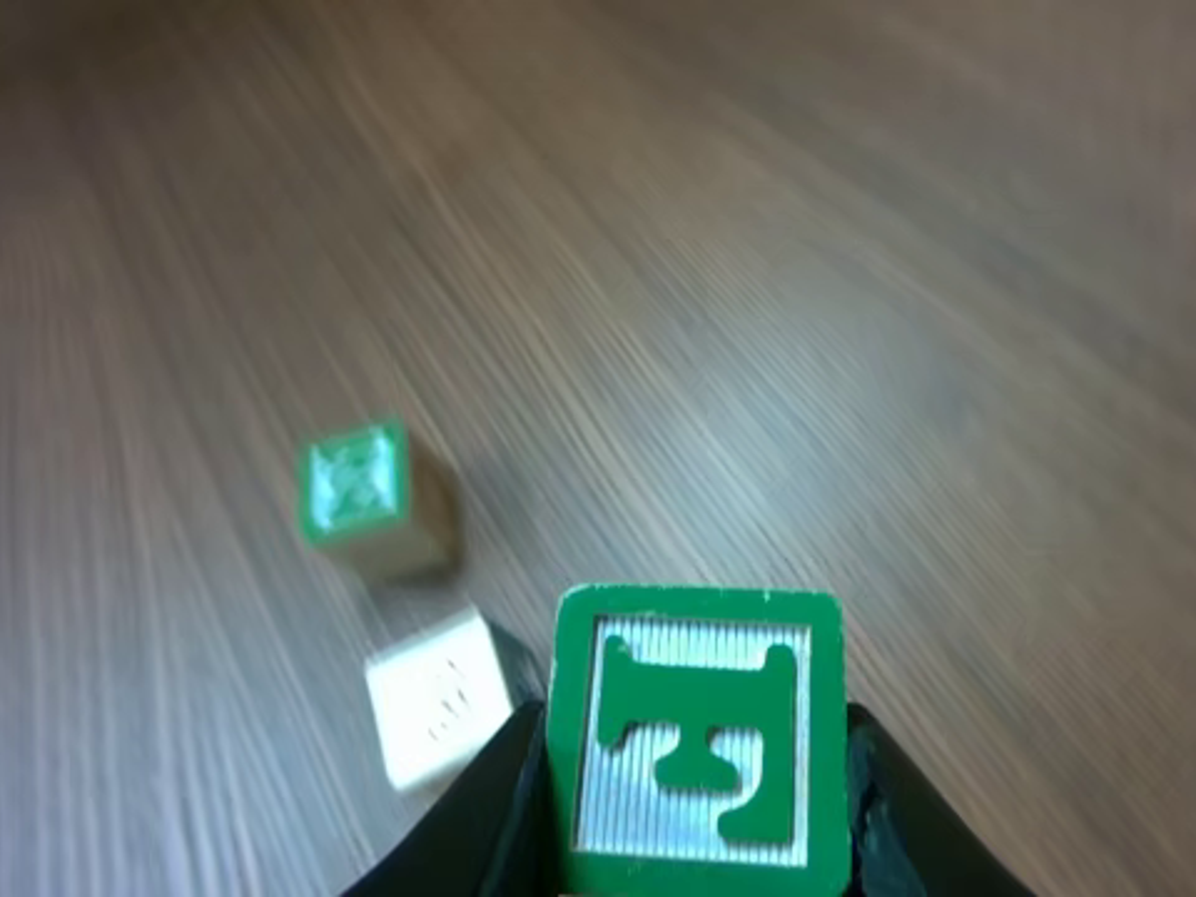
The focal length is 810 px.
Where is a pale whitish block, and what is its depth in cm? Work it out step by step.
Pixel: (439, 686)
Edges: (377, 722), (503, 677)
Apparent size = sqrt((503 - 377)^2 + (722 - 677)^2) = 134 px
Physical size ≈ 3.0 cm
Depth = focal length * physical size / apparent size = 810 * 3.0 / 134 = 18.1 cm
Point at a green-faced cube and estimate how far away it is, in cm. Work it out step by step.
Pixel: (698, 671)
Edges: (549, 741), (843, 741)
Apparent size = 843 - 549 = 294 px
Physical size ≈ 3.0 cm
Depth = focal length * physical size / apparent size = 810 * 3.0 / 294 = 8.3 cm
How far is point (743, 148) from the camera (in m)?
0.284
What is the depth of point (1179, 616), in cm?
18.5
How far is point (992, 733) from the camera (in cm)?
18.1
